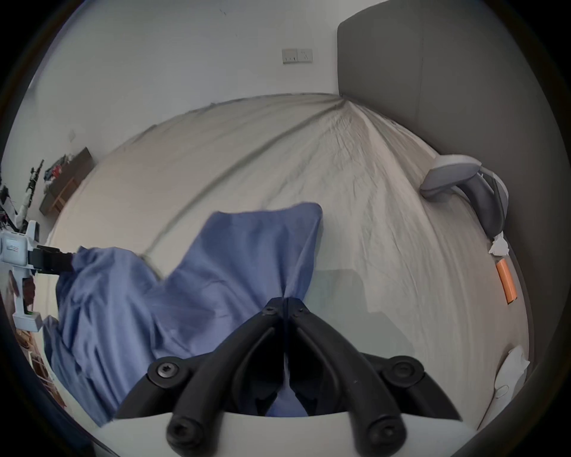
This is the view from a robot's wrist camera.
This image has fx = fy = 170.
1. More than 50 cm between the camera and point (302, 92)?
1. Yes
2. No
1.
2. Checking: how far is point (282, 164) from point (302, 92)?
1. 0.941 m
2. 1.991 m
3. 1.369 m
1.
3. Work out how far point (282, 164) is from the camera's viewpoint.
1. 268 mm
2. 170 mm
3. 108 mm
1.
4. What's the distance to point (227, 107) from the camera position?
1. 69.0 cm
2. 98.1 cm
1.
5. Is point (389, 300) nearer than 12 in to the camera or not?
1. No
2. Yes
2.
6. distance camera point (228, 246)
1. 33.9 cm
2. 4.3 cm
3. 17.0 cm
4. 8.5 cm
3.
